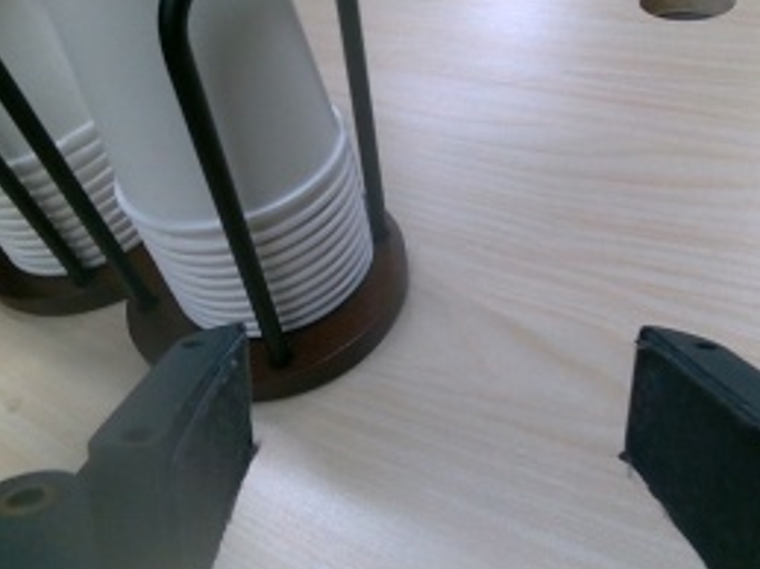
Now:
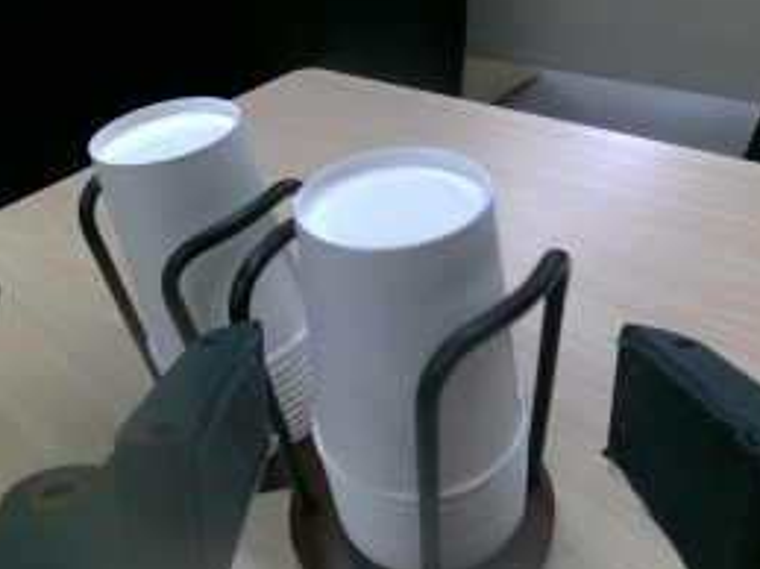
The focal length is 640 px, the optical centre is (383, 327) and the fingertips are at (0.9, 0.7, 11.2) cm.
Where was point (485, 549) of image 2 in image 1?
[328, 297]
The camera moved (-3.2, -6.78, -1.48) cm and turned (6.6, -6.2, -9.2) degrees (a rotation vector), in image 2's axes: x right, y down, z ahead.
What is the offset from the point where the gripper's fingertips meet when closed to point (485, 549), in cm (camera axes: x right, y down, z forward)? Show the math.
Same point in image 1: (328, 297)
Lens distortion: small
Without the rotation = (328, 297) rotated by (-6.6, 6.2, 9.2) degrees = (397, 368)
Shift in y = 368 − 549 = -181 px
Pixels from centre = 368 − 327 = 41 px
Depth = (focal length × move down − pixels from centre × move ahead) / shift = (640 × (-6.78) − 41 × (-1.48)) / (-181) = (-4339.2 − (-60.68)) / (-181) = -4278.52 / (-181) = 23.6 cm
Right of the camera = (x − centre x) × depth / focal length = (485 − 383) × 23.6 / 640 = 3.8 cm
Down from the camera = (y − centre y) × depth / focal length = (549 − 327) × 23.6 / 640 = 8.2 cm
Offset = (right, down, depth) − fingertips = (3.8, 8.2, 23.6) − (0.9, 0.7, 11.2) = (2.9, 7.5, 12.4) cm
If I closed now, would that point be between the fingertips? no
